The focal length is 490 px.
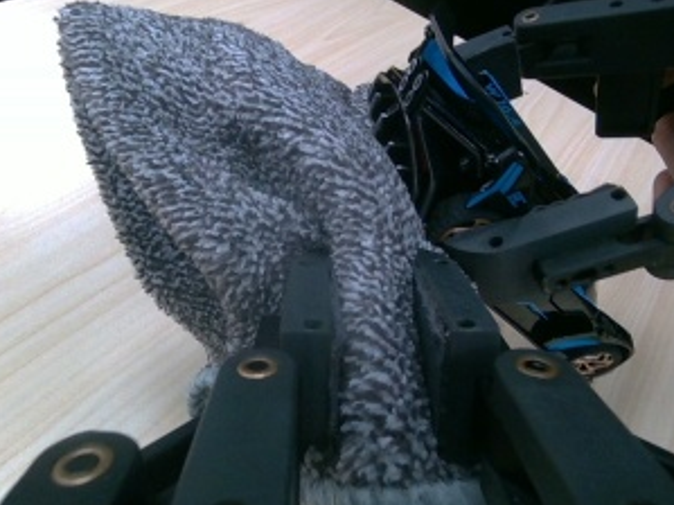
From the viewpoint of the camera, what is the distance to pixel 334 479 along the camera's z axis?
0.078 meters

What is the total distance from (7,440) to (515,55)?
0.224 metres

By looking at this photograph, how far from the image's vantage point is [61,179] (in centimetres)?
25.5

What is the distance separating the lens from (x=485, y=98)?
0.431ft

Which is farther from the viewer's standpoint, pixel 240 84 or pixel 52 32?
pixel 52 32

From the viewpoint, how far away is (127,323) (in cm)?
21.5

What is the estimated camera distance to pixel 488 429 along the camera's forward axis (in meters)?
0.074

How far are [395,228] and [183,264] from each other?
5.2 centimetres

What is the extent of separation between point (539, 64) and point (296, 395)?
0.456ft

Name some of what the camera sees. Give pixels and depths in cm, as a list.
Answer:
- grey terry cloth [240, 170]: 10.3 cm

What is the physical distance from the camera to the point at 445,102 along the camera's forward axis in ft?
0.435

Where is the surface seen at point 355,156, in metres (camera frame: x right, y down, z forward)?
(0.004, -0.019, 0.099)

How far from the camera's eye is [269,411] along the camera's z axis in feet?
0.199

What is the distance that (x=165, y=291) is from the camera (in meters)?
0.125

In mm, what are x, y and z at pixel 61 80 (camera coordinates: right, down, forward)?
(-171, -107, 299)

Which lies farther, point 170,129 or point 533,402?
point 170,129

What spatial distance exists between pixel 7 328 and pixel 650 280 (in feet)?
1.136

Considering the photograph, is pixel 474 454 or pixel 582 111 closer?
pixel 474 454
